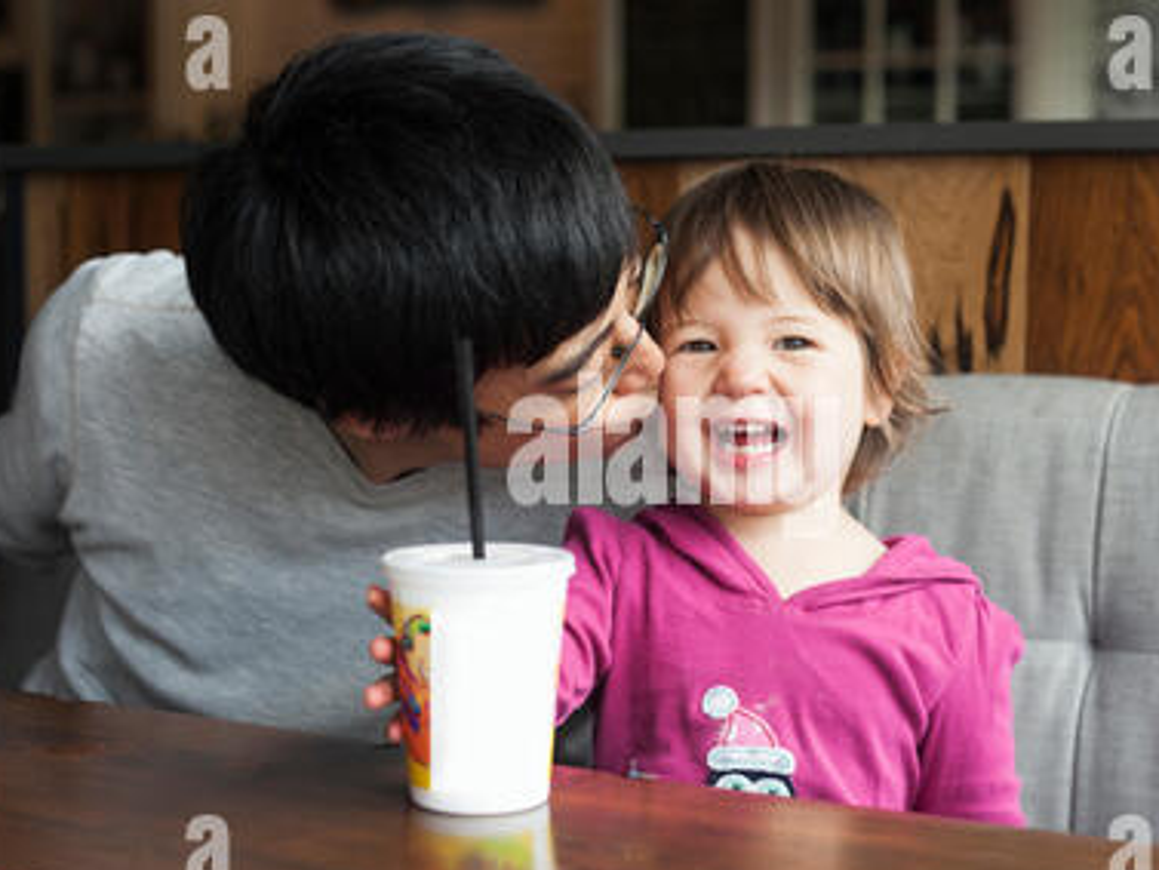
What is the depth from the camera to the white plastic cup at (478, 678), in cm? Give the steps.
Edge pixels: (491, 541), (491, 815)
Physical size across the view ~ 15.8 cm
Size in the image = 815 - 541 = 274 px
Focal length ~ 1400 px
Distance from the camera = focal length * physical size / size in the image = 1400 * 15.8 / 274 = 80.7 cm
